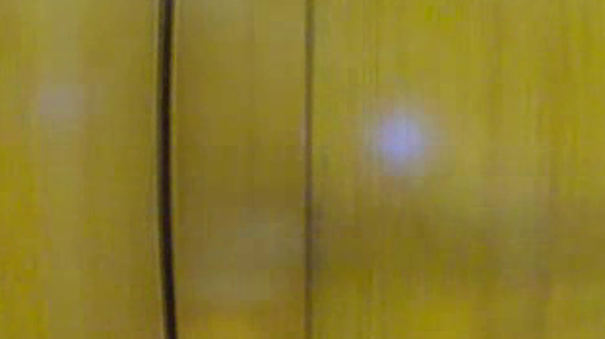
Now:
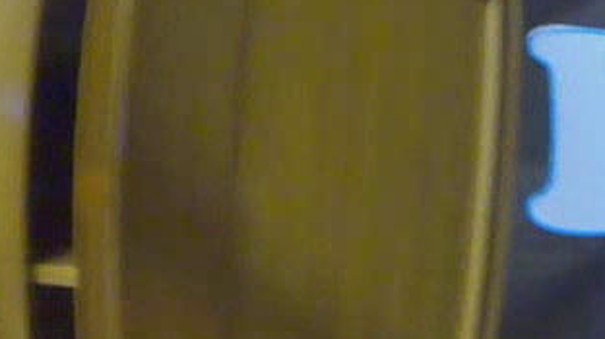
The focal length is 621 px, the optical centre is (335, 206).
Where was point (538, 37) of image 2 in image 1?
out of view
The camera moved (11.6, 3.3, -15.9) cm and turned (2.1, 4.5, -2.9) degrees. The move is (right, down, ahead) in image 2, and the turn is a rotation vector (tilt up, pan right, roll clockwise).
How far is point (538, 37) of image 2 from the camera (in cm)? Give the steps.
In image 1: out of view, so can't triangulate
Estimated depth ≈ 68.8 cm
